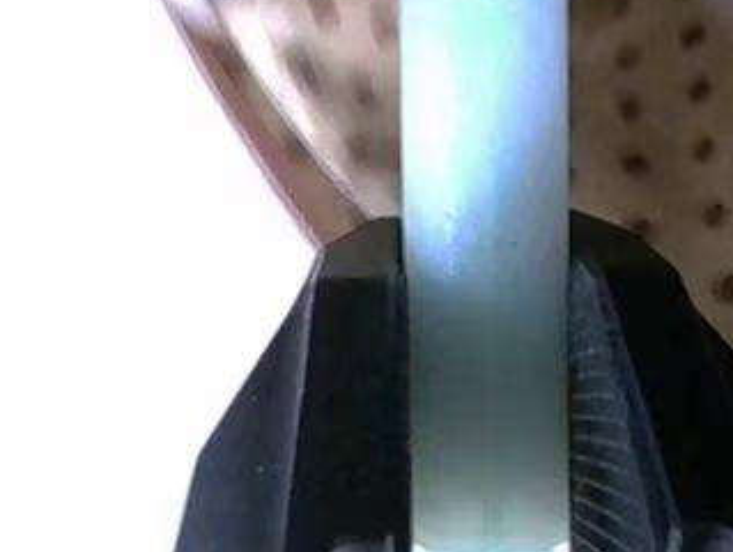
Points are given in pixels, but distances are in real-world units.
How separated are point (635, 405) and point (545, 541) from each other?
26mm

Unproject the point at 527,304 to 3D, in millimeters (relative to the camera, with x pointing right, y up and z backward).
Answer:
(14, -2, -81)

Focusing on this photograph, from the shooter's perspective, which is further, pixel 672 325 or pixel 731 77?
pixel 731 77

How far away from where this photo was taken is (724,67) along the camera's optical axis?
107mm

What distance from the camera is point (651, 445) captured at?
6.3cm

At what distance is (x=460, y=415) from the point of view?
8.3cm

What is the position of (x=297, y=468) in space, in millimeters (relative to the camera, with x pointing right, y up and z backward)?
(-5, -13, -64)

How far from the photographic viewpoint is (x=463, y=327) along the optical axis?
0.081m

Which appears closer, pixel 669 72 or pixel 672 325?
pixel 672 325

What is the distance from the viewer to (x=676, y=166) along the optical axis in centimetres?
10.8

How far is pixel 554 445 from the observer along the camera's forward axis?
0.084 meters

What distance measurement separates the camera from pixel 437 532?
0.282 feet

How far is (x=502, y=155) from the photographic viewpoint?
7.9 cm

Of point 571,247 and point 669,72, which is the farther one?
point 669,72
